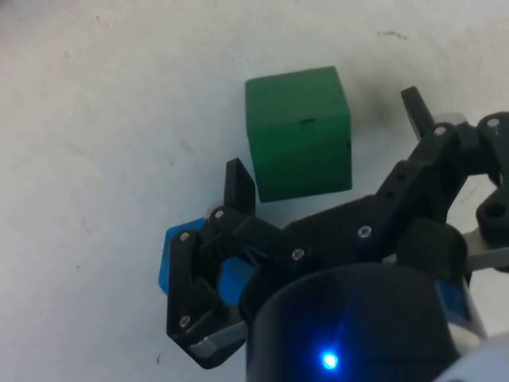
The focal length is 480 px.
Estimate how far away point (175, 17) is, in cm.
24.2
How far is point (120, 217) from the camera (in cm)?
32.9
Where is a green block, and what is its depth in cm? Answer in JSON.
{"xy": [298, 131], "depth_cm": 22.9}
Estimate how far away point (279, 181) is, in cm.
24.8
